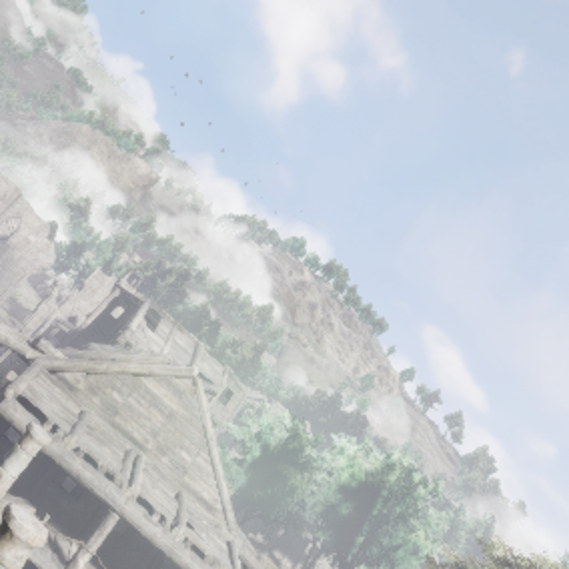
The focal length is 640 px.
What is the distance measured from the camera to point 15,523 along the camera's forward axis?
7.78 meters

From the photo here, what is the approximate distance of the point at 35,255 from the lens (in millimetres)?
71161

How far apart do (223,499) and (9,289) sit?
55.3 m

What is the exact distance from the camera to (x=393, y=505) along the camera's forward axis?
3243 centimetres

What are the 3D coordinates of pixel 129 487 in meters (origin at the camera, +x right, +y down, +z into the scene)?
(-4.51, 5.52, 19.67)

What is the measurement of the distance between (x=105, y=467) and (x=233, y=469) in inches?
571

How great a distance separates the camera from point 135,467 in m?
20.9

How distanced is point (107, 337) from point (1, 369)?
1123 cm

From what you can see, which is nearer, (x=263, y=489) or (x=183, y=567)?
(x=183, y=567)

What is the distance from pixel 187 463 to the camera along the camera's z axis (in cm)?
2272

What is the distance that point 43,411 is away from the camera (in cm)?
1940

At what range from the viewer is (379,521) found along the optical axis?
107ft

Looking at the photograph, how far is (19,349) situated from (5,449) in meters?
5.54

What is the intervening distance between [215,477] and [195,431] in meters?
1.60

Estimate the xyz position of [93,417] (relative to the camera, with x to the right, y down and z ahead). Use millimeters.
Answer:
(-6229, 4023, 21653)

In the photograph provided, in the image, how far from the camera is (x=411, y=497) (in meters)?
31.5

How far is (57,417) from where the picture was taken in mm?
19799

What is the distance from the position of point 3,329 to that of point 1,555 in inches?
807

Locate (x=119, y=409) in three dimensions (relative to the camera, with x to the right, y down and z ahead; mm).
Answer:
(-5537, 3869, 22231)
